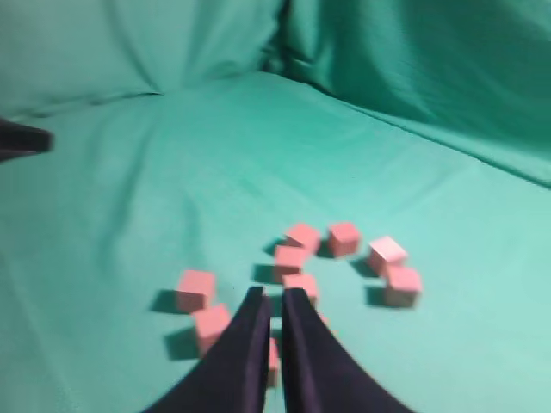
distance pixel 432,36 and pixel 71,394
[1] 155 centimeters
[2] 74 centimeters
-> 2
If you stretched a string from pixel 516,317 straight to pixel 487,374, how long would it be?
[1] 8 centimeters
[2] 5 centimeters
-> 1
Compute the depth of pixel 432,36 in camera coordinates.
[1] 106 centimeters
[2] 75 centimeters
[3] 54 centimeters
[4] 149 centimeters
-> 2
